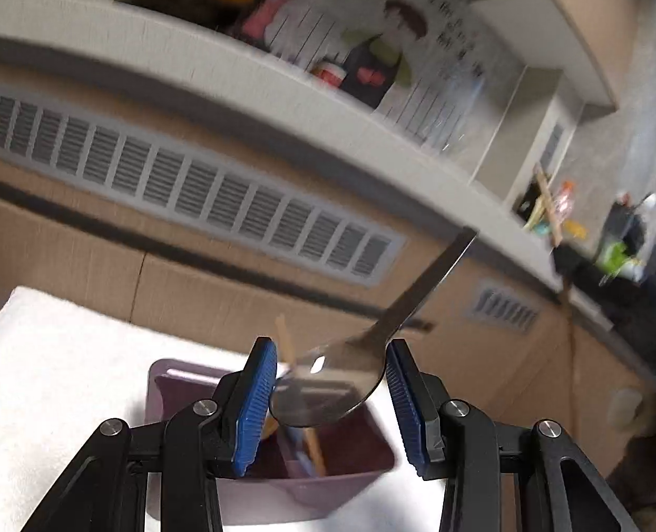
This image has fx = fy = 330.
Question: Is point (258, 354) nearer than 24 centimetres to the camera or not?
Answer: Yes

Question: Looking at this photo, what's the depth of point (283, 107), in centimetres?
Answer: It's roughly 27.2 centimetres from the lens.

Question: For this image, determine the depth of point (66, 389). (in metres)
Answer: It's roughly 0.212 metres from the lens.

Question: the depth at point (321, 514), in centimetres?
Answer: Approximately 22.9 centimetres.

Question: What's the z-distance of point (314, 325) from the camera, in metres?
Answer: Maybe 0.432 metres.

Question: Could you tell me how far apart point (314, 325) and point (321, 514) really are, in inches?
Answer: Around 9.8 inches.

